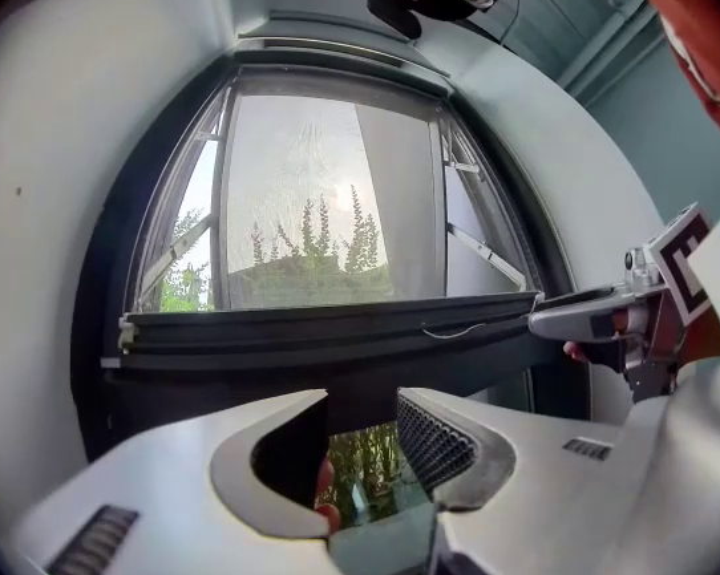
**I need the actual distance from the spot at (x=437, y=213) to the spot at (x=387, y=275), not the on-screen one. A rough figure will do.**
about 11 inches

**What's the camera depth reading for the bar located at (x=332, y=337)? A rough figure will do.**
about 8 inches

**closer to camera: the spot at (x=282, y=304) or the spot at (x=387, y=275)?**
the spot at (x=282, y=304)

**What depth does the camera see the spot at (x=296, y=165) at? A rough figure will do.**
about 20 inches

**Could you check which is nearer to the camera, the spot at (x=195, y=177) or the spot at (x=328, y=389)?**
the spot at (x=328, y=389)

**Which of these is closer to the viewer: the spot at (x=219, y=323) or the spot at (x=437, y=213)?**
the spot at (x=219, y=323)

